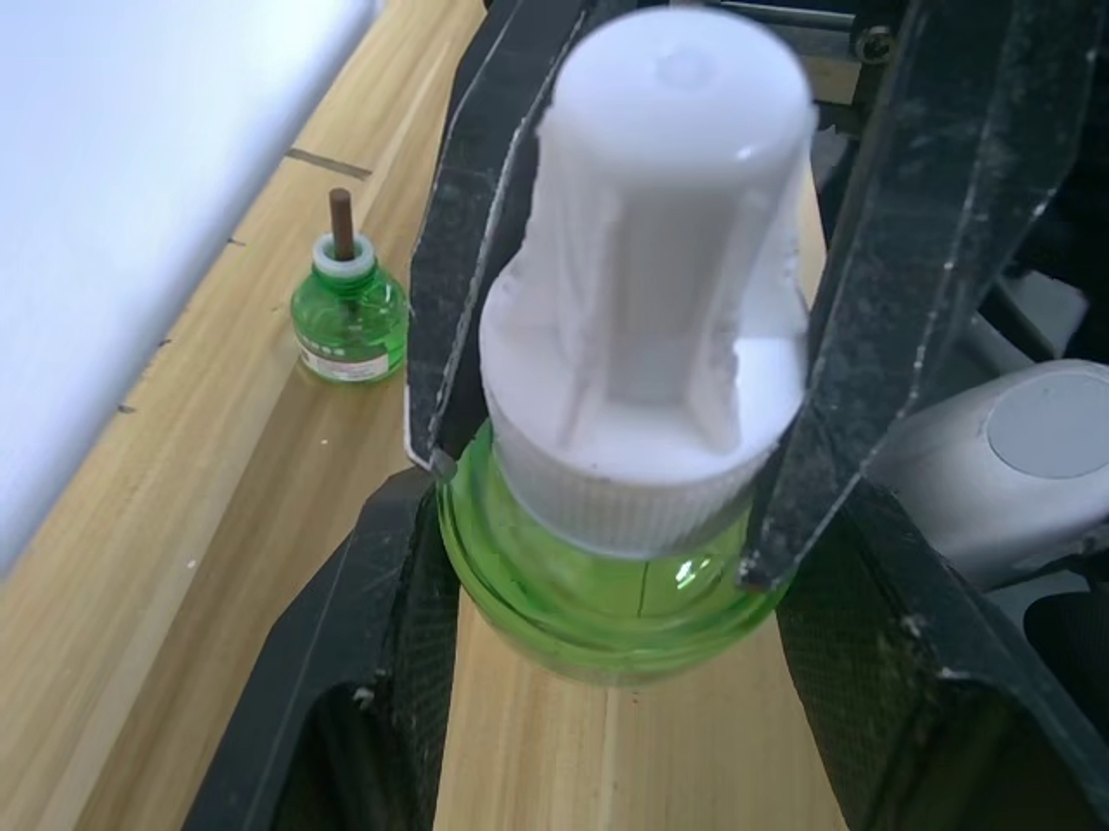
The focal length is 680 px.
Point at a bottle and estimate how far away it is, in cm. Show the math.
Position in the image: (349, 303)
Opposite edges: (350, 217), (350, 381)
Apparent span = 381 - 217 = 164 px
Real span ≈ 6.7 cm
Distance from the camera = focal length · real span / apparent span = 680 · 6.7 / 164 = 27.8 cm
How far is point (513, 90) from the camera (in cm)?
6.9
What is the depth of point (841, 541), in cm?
6.4
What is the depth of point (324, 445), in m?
0.270
